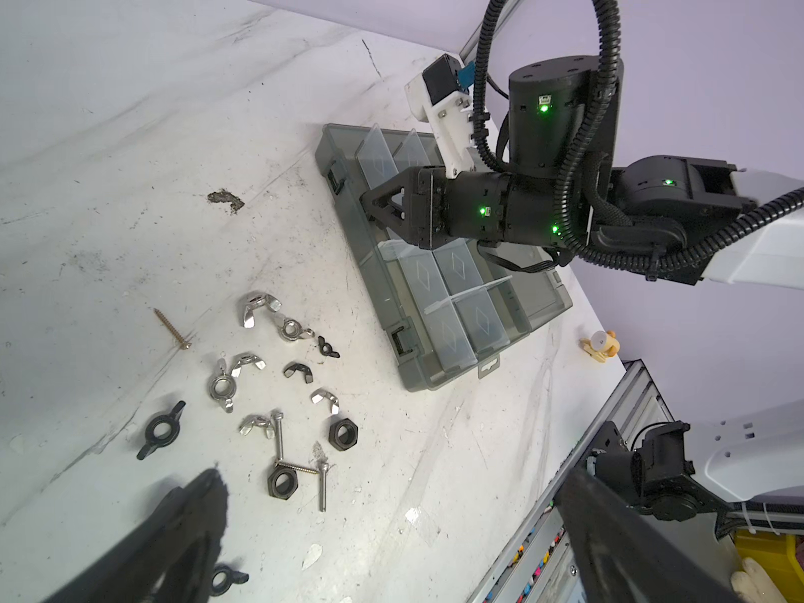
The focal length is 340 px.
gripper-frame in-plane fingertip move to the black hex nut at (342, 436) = Left: 5.0 cm, down: 16.3 cm
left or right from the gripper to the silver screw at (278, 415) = Left
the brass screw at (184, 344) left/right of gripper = Left
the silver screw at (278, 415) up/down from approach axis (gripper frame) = Down: 12.7 cm
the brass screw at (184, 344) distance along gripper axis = 17.0 cm
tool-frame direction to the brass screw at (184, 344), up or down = Down
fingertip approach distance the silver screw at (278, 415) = 15.6 cm
